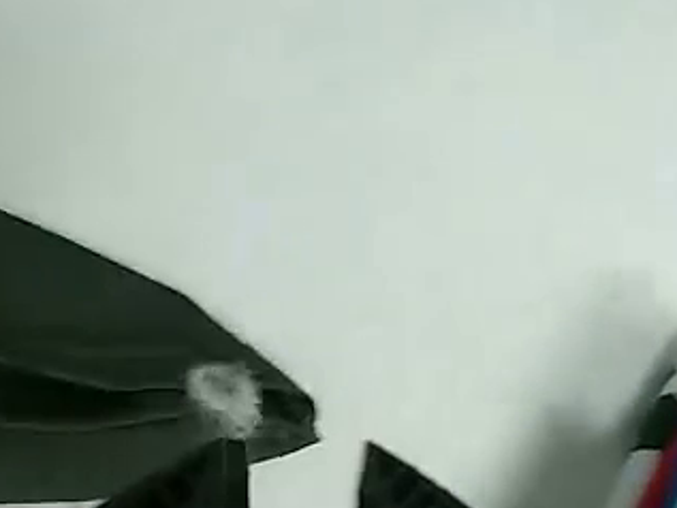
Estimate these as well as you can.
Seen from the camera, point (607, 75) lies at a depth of 35 cm.
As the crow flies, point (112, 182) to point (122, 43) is 5 cm.
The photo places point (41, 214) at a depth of 31 cm.
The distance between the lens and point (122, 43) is 33 cm.
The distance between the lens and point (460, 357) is 32 cm.
